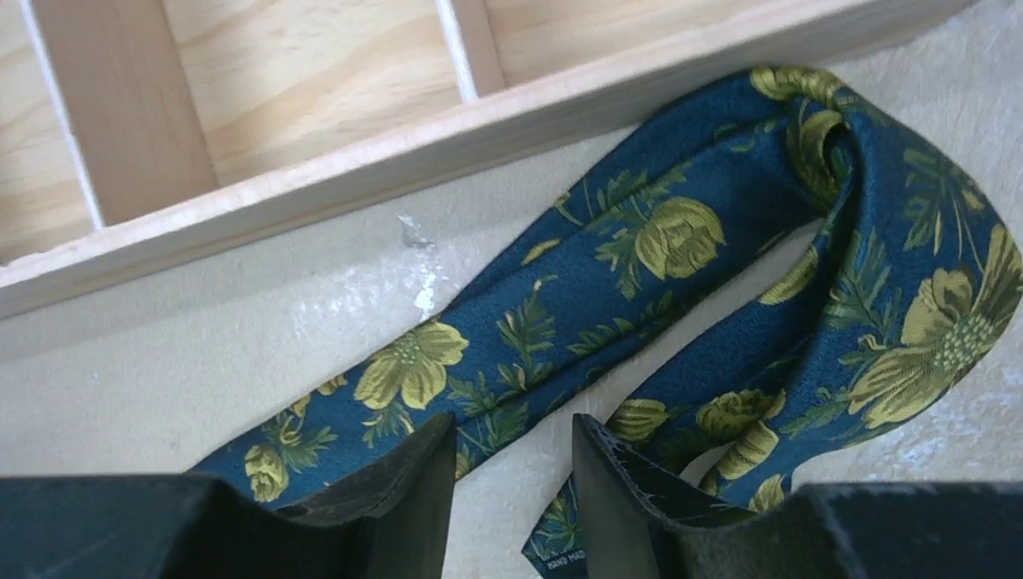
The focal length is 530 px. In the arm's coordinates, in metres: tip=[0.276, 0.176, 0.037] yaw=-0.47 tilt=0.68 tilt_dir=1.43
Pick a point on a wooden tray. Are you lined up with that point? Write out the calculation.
Wooden tray: pixel (215, 121)
Spot straight below the gripper: (531, 401)
Offset right in the picture: about -0.112 m
Offset up in the picture: about 0.094 m
Picture right, in the arm's axes = (cos(yaw), sin(yaw)) = (cos(-0.47), sin(-0.47)) = (0.892, -0.453)
Picture up, in the arm's axes = (-sin(yaw), cos(yaw)) = (0.453, 0.892)
Move = offset right * picture right + offset up * picture up = -0.112 * (0.892, -0.453) + 0.094 * (0.453, 0.892) = (-0.057, 0.135) m
Target = tip + move = (0.276, 0.176) + (-0.057, 0.135) = (0.219, 0.311) m
Length of the move = sqrt((-0.057)^2 + 0.135^2) = 0.147 m
Lined up (within 0.02 m)? 0.147 >= 0.02, so no
